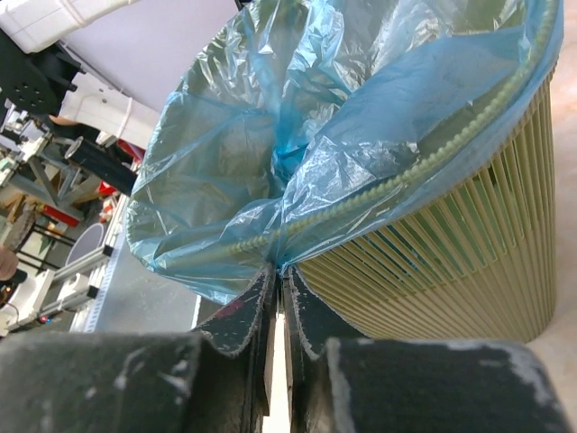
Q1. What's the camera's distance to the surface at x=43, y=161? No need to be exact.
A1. 339 cm

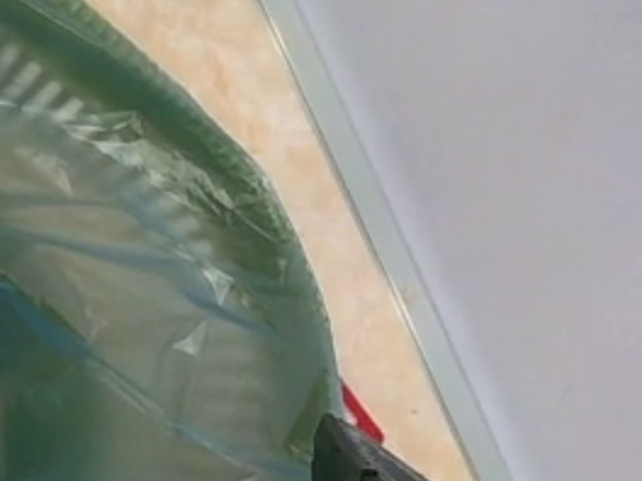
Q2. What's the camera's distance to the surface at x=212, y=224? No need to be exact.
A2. 18 cm

